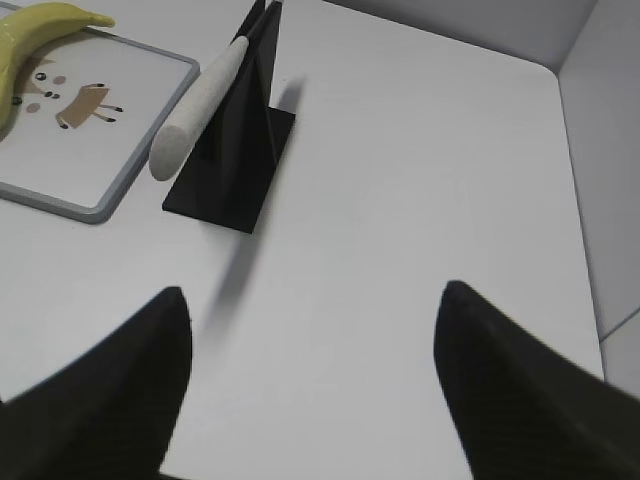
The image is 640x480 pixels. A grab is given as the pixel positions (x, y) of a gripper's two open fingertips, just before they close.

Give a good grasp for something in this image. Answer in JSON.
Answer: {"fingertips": [[177, 91], [258, 110]]}

